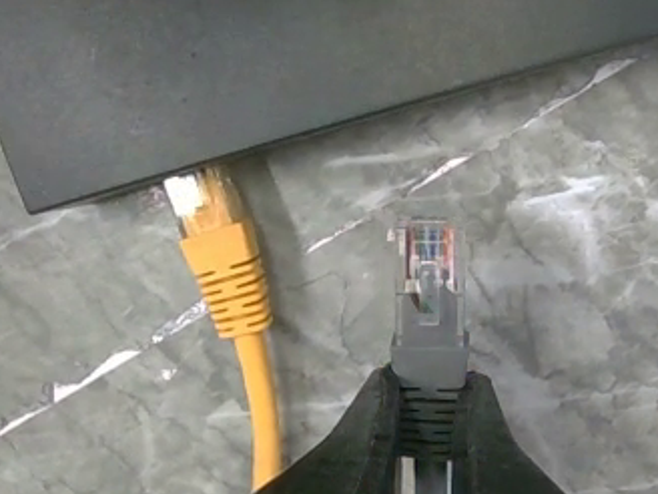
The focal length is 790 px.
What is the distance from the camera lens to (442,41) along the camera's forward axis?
140 mm

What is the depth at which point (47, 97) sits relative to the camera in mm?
151

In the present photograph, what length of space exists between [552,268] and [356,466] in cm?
8.8

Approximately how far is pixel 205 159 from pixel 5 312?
0.224 feet

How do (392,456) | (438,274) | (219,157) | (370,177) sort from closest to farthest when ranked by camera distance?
(392,456)
(438,274)
(219,157)
(370,177)

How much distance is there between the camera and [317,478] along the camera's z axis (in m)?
0.092

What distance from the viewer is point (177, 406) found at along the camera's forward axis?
184mm

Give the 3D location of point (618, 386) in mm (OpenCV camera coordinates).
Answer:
(65, 31, 170)

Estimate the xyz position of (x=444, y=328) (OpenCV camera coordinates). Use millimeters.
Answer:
(19, 14, 130)

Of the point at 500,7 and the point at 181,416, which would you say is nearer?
the point at 500,7

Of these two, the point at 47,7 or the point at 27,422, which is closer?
the point at 47,7

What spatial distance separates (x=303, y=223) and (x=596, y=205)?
0.063m

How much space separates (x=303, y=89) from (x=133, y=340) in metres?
0.073

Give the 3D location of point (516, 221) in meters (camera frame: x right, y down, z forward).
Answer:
(0.041, -0.005, 0.168)

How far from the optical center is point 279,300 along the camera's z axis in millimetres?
177

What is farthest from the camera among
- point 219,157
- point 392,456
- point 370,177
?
point 370,177

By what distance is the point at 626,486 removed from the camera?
0.568 feet

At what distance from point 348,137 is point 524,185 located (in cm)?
3.9

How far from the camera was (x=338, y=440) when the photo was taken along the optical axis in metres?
0.106

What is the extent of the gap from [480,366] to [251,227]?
58 mm

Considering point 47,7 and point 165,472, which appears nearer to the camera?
point 47,7

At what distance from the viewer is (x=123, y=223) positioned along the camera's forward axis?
0.179m

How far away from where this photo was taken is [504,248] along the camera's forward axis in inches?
6.65
